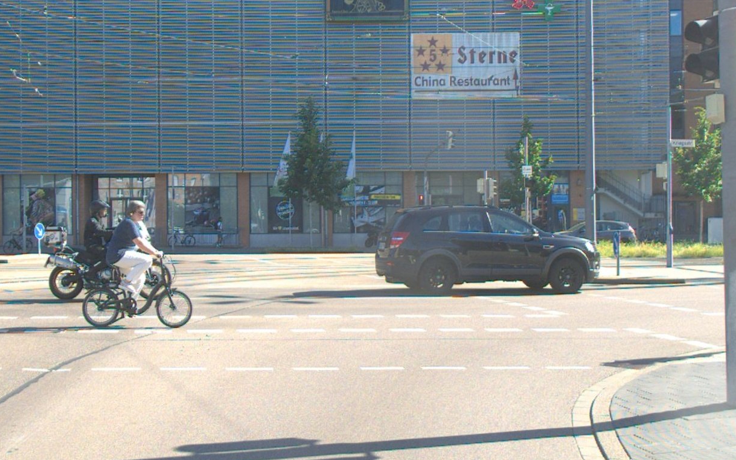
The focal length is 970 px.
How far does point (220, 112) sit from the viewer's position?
2442 inches

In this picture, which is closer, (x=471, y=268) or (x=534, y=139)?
(x=471, y=268)

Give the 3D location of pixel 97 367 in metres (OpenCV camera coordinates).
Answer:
(-2.74, 1.33, 9.73)

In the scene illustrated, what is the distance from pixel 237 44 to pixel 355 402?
5593 cm

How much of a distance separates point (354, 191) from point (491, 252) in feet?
136

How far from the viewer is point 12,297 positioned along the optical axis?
1761 centimetres

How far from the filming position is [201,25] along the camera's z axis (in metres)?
61.9

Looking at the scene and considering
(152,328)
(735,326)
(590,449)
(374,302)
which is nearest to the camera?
(590,449)

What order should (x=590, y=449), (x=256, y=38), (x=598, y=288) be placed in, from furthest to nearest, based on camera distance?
1. (x=256, y=38)
2. (x=598, y=288)
3. (x=590, y=449)

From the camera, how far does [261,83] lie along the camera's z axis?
204 ft

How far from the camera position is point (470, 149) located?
62994 millimetres

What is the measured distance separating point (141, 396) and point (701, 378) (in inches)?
212

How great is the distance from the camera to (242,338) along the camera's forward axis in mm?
12224

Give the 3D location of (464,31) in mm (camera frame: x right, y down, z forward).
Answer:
(6157, -12133, 62909)

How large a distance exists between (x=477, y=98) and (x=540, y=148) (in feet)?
16.7

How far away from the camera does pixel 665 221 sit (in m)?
64.7

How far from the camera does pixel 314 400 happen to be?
27.4ft

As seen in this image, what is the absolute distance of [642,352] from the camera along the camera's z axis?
11.8 m

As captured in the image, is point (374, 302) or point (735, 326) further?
point (374, 302)

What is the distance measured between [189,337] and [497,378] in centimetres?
423

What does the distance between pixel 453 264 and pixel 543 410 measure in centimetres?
1133

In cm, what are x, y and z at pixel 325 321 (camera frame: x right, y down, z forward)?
(-63, 128, 1428)

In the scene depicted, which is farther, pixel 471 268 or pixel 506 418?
pixel 471 268
